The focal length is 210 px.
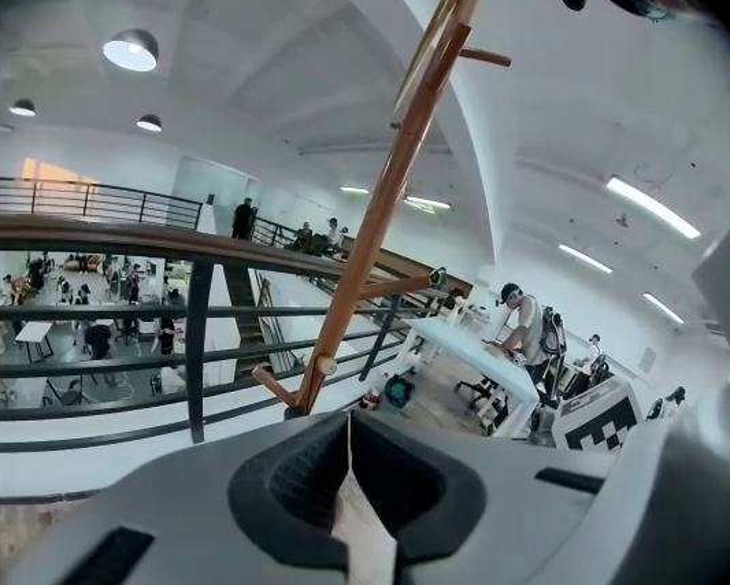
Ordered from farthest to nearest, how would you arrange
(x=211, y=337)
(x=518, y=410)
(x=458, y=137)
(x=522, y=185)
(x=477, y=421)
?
(x=522, y=185) > (x=211, y=337) > (x=477, y=421) > (x=458, y=137) > (x=518, y=410)

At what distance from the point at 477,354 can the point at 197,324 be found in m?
1.765

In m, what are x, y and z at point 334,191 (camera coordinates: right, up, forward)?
(-1.087, 3.821, 7.392)

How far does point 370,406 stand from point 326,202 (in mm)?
7333

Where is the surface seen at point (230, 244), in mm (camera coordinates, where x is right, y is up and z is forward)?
(-409, 155, 562)

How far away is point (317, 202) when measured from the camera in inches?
284.98

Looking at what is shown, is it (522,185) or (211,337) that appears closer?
(211,337)

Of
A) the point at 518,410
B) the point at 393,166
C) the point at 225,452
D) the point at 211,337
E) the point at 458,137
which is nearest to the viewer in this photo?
the point at 225,452

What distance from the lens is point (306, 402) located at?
29.3 cm

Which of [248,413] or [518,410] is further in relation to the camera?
[518,410]

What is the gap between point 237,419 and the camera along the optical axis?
827mm

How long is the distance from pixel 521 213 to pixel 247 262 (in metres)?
6.709

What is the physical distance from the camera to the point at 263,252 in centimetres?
65.2

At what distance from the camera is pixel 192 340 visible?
0.564 metres

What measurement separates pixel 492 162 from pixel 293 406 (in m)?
3.073

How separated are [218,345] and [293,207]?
5.714 m

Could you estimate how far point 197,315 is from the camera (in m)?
0.556

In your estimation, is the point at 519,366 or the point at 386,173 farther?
the point at 519,366

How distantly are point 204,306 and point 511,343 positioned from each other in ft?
8.059

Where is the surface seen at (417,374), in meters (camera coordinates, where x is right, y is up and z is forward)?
(0.743, -1.144, 2.736)

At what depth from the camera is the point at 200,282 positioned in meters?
0.533

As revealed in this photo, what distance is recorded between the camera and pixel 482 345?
1.838 meters

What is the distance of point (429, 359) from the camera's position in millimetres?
3253
